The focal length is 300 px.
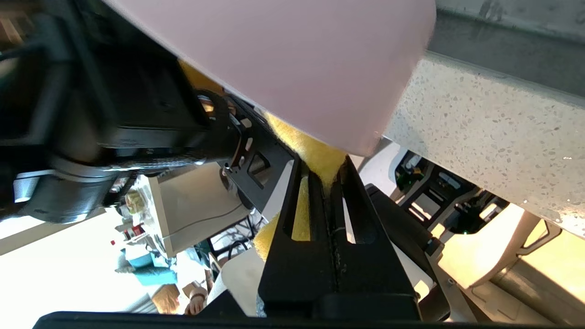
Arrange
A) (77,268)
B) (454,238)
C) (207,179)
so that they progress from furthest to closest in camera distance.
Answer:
1. (77,268)
2. (207,179)
3. (454,238)

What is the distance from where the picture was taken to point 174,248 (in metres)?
1.71

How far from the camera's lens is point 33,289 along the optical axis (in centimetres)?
330.7

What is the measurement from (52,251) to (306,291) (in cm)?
438.5

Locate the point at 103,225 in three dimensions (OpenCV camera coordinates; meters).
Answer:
(-2.372, 0.754, 3.645)

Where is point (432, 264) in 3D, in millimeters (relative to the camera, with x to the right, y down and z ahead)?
(206, 148, 438)

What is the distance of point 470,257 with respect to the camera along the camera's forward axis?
1.01 metres

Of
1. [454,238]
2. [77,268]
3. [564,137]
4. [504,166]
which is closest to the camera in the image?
[564,137]

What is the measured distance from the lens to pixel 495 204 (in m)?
0.96

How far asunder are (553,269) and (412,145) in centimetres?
116.4

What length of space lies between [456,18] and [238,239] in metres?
2.33

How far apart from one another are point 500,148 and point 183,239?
171.7 centimetres

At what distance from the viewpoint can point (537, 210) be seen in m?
0.27

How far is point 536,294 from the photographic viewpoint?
44.51 inches

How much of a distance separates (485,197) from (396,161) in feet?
1.05

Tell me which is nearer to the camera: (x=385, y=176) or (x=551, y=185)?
(x=551, y=185)

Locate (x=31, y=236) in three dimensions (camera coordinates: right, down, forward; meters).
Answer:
(-2.915, 0.799, 3.242)

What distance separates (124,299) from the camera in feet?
13.62

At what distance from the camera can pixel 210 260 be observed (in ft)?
6.47

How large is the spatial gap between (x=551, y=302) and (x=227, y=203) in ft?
5.44

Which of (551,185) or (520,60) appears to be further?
(520,60)

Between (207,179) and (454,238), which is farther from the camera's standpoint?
(207,179)

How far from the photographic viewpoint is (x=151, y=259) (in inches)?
158.09
